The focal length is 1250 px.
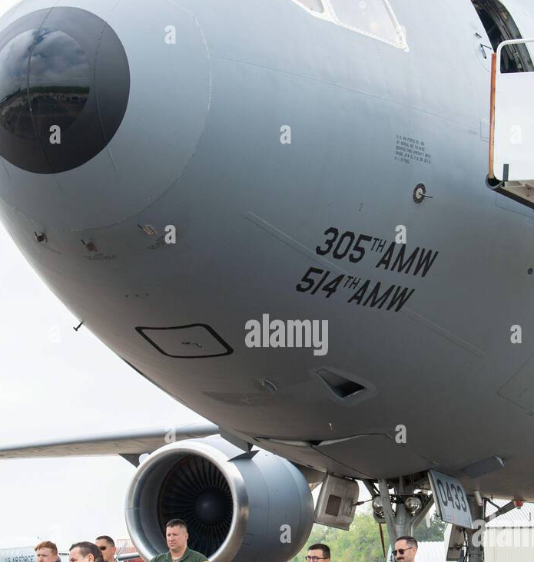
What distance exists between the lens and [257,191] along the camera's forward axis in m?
7.73

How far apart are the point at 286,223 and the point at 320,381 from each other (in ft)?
4.96

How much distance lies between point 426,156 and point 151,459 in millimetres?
6836

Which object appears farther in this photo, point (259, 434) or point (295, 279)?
point (259, 434)

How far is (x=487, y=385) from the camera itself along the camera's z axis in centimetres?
967

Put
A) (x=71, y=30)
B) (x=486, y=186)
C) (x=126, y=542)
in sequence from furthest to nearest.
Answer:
(x=126, y=542)
(x=486, y=186)
(x=71, y=30)

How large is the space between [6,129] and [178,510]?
25.0 feet

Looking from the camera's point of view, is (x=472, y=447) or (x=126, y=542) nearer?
(x=472, y=447)

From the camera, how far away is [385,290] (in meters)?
8.51

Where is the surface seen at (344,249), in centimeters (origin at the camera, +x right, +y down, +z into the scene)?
(51, -21, 818)

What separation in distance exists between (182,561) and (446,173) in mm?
3302

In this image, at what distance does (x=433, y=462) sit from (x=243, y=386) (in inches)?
87.4

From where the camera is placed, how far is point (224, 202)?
25.2 feet

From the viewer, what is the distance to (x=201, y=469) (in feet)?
47.0

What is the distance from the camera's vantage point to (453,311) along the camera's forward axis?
8949 mm

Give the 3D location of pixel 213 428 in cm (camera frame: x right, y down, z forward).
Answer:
(-81, 223, 1878)

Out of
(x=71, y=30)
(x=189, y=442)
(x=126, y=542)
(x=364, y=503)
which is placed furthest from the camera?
(x=126, y=542)

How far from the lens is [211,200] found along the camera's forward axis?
764 centimetres

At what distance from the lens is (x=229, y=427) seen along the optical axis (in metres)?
9.97

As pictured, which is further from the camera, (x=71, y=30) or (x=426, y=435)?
(x=426, y=435)

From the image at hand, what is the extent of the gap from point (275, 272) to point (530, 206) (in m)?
2.16

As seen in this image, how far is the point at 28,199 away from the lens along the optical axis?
7634mm

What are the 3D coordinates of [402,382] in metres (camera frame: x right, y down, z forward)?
(1.00, 0.75, 9.17)
